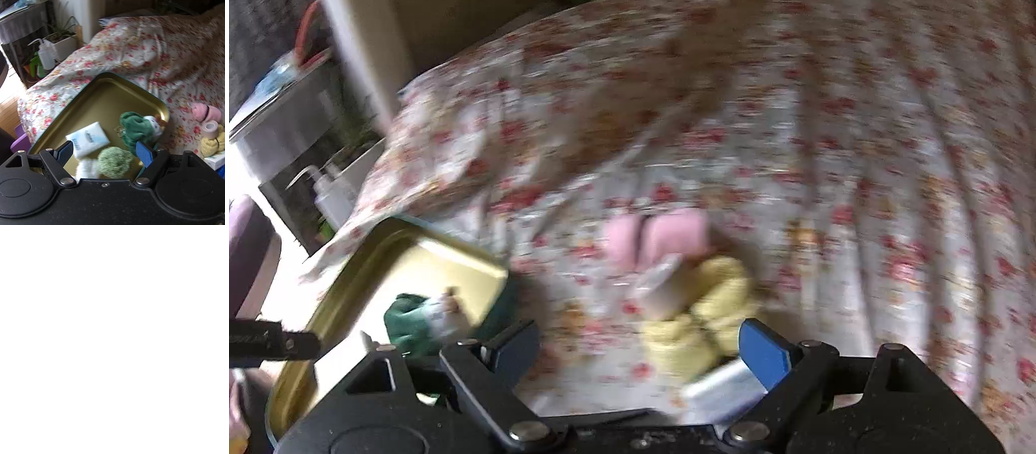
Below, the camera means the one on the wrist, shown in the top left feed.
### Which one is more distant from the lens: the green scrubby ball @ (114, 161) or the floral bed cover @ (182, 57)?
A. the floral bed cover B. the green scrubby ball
A

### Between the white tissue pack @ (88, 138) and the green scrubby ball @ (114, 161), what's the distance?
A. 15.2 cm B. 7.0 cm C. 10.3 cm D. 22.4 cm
B

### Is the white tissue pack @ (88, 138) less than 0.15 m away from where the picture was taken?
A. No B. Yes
A

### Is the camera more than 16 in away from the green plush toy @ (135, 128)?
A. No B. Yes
A

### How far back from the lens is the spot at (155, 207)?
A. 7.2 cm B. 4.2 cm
B

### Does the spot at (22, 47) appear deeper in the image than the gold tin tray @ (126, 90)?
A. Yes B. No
A

